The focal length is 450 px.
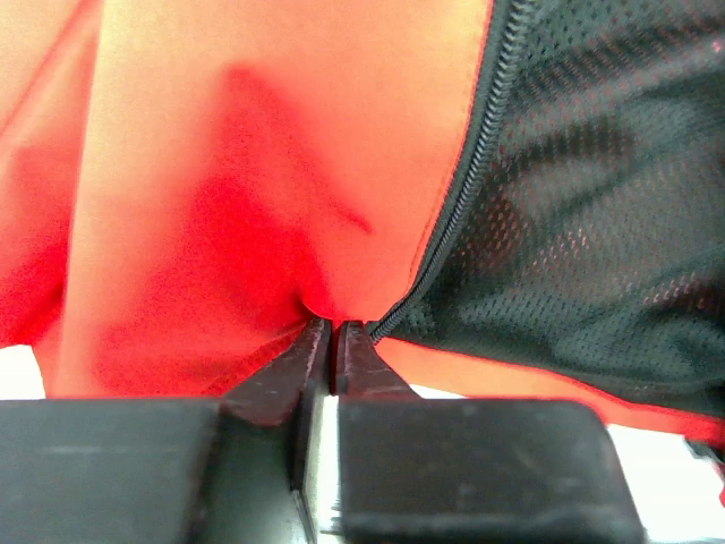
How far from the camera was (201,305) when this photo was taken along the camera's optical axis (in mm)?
133

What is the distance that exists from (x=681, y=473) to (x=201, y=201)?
0.848 feet

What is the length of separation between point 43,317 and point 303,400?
11.7cm

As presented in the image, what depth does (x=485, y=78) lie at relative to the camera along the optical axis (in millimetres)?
111

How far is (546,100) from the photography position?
0.386 ft

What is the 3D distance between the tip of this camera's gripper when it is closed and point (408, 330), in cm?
2.6

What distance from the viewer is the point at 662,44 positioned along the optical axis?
0.113 metres

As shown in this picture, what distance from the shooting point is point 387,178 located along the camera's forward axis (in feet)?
0.402

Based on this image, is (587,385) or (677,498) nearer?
(587,385)

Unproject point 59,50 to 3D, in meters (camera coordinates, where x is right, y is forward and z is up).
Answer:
(-0.074, 0.111, 0.057)

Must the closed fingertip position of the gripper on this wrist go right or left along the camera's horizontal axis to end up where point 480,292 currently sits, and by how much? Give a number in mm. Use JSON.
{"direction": "right", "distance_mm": 47}

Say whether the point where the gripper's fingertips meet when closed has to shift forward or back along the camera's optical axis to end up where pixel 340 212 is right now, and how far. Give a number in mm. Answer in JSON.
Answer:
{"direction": "back", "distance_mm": 23}

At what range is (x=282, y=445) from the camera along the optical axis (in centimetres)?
5.0

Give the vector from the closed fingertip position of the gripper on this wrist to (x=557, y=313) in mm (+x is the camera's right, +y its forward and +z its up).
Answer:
(74, 1, 4)

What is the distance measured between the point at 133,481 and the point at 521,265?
0.132 metres

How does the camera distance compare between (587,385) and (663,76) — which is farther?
(587,385)

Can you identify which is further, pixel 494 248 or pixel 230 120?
pixel 494 248

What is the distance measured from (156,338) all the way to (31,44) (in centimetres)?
8.4

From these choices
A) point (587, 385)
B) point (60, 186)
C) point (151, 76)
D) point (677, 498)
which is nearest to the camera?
point (151, 76)

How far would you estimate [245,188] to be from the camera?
0.122 metres

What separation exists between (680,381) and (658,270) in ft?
0.192

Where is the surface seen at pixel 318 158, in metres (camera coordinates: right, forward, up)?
(-0.009, 0.119, 0.032)

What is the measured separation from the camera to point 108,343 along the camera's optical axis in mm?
132

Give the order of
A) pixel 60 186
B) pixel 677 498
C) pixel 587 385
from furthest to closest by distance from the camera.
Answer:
1. pixel 677 498
2. pixel 587 385
3. pixel 60 186

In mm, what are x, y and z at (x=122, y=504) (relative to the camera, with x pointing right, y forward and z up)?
(-16, 30, -16)

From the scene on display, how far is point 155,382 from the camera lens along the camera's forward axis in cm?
14.3

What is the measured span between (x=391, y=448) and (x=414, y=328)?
12.6 centimetres
